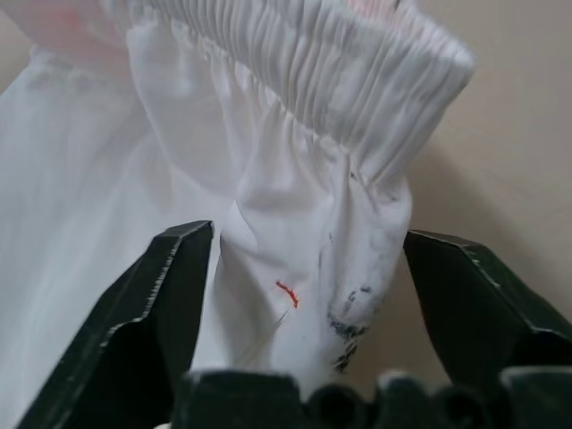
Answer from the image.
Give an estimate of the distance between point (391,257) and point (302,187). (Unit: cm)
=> approx. 2.8 centimetres
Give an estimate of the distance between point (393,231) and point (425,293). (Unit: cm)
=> approx. 1.8 centimetres
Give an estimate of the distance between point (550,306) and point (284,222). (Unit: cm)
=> approx. 5.7 centimetres
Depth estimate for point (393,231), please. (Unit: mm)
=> approx. 71 millimetres
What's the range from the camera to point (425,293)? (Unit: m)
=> approx. 0.078 metres
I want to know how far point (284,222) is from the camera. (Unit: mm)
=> approx. 91 millimetres
